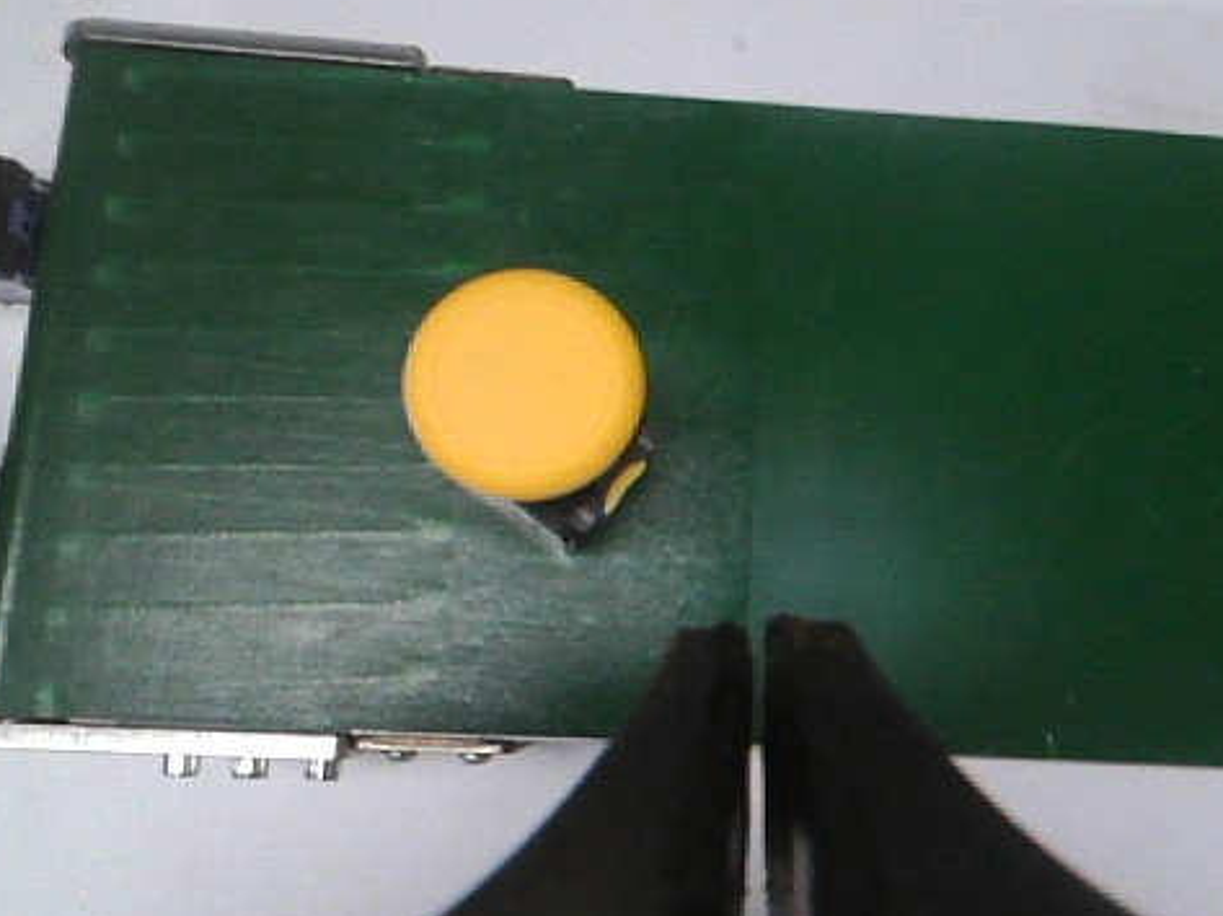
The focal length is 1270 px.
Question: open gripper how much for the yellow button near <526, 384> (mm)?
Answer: around 38 mm

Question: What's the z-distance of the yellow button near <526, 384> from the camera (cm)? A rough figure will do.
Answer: around 20 cm

